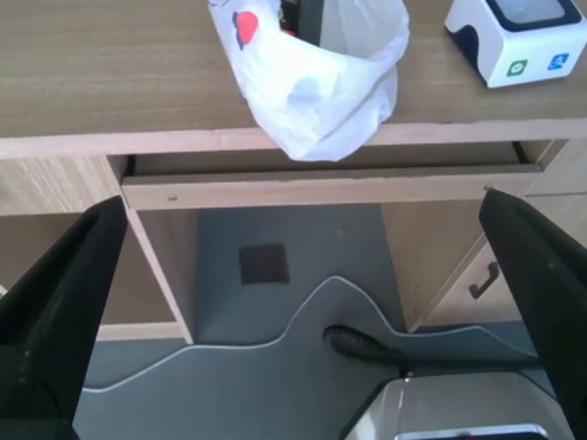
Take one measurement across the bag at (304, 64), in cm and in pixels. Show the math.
Actual size ≈ 14.5 cm
Edges: (231, 64), (395, 64)
Size in the image = 395 − 231 = 164 px
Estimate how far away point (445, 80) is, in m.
0.48
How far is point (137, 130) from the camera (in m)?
0.44
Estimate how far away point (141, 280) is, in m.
1.02
